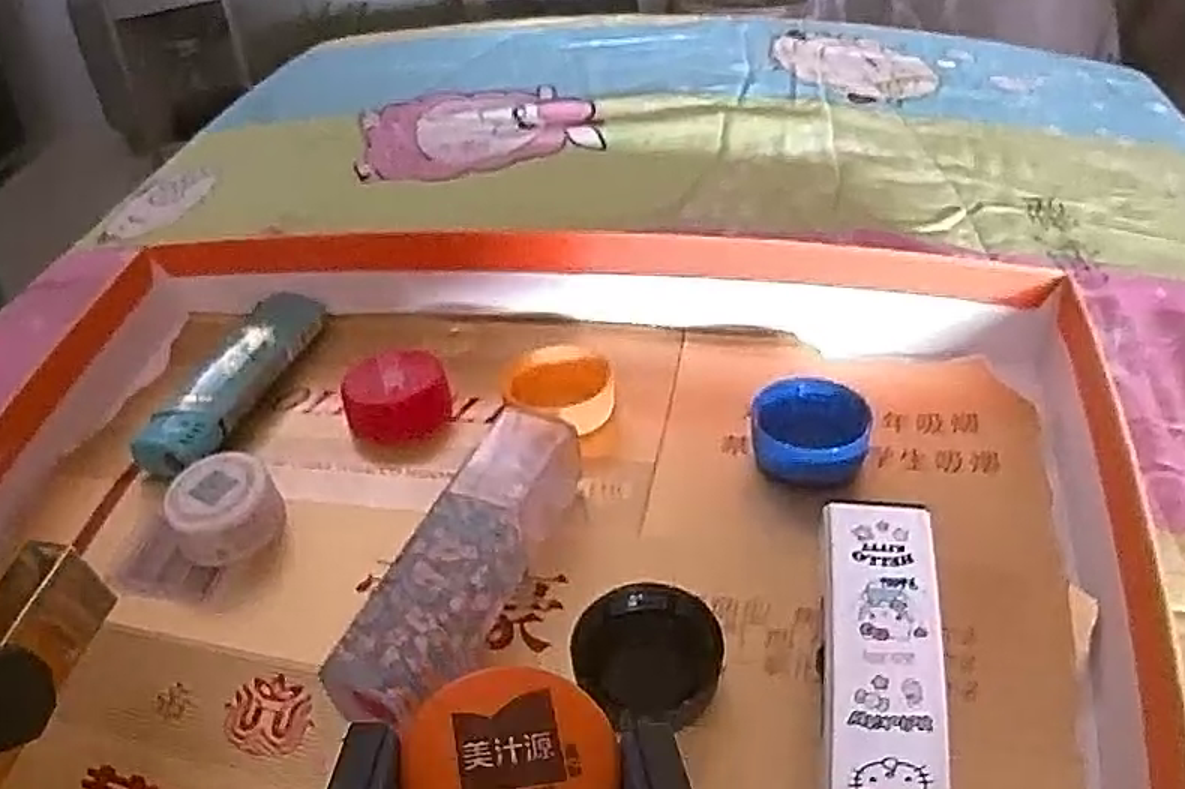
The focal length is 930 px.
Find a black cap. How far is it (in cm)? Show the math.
Position in the image: (647, 651)
Opposite edges: (570, 648), (724, 660)
Apparent size = sqrt((724 - 570)^2 + (660 - 648)^2) = 154 px
Real size: about 3.1 cm
Depth = focal length * real size / apparent size = 930 * 3.1 / 154 = 18.7 cm
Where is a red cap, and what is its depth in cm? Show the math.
Position in the image: (396, 395)
Opposite edges: (344, 406), (449, 388)
Apparent size = sqrt((449 - 344)^2 + (406 - 388)^2) = 107 px
Real size: about 2.9 cm
Depth = focal length * real size / apparent size = 930 * 2.9 / 107 = 25.2 cm
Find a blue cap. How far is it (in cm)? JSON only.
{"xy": [813, 428], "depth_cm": 22.2}
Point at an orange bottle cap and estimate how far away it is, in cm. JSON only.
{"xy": [504, 759], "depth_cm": 11.9}
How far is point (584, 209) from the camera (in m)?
0.337
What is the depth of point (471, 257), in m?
0.273
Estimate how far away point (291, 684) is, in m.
0.199
